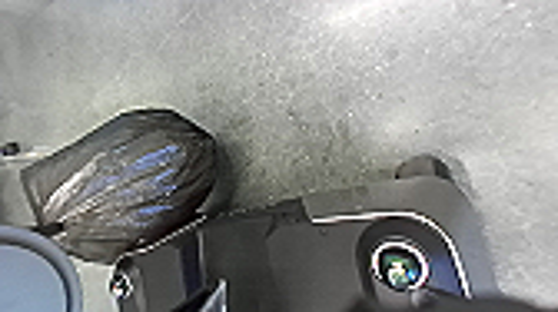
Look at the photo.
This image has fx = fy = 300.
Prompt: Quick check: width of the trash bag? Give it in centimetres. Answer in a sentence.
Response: That'd be about 22.4cm.

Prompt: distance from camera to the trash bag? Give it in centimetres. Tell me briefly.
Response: Approximately 54.0cm.

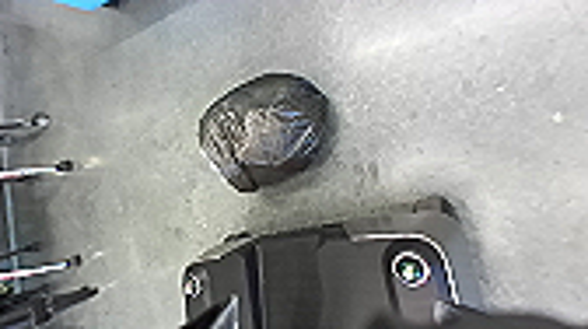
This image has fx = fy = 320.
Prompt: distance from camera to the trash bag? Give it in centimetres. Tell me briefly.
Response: Approximately 75.1cm.

